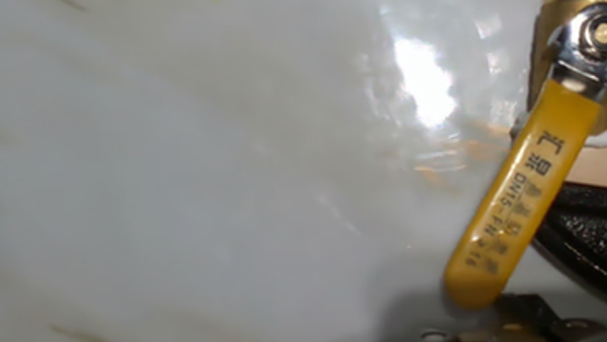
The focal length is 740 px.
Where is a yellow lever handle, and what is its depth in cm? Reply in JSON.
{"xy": [550, 141], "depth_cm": 22.9}
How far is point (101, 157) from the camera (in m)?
0.28
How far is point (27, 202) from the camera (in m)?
0.28
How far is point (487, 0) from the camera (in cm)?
27.1
